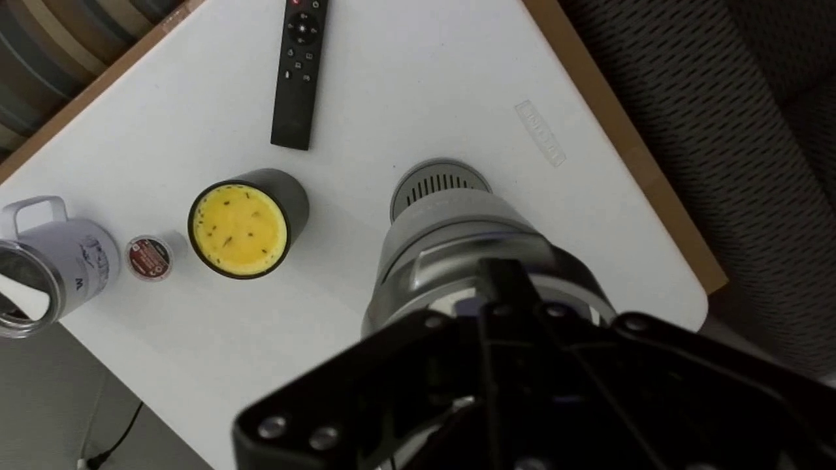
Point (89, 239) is 35mm above the tabletop.
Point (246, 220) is 96mm above the tabletop.
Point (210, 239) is 98mm above the tabletop.
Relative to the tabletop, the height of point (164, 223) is 0mm.
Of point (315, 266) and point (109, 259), point (315, 266) is lower.
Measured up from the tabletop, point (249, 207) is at 97mm.
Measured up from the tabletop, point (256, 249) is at 97mm.
